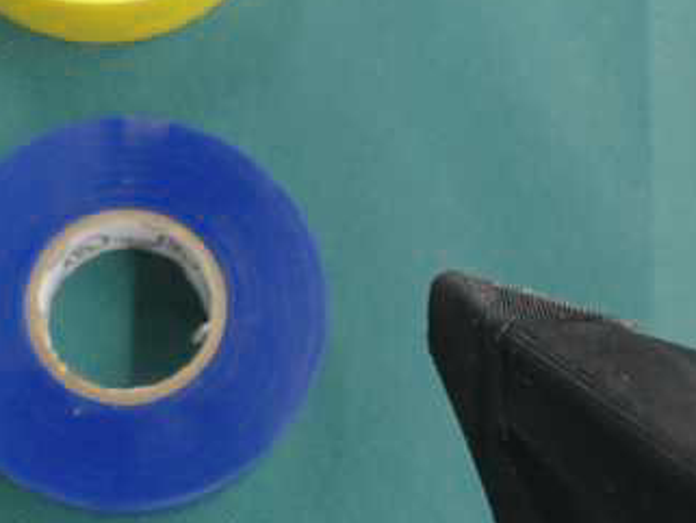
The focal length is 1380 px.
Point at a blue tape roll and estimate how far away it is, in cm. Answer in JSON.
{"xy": [100, 185], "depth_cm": 26.0}
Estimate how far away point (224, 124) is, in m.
0.283
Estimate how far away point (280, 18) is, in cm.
29.0
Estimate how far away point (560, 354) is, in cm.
11.7
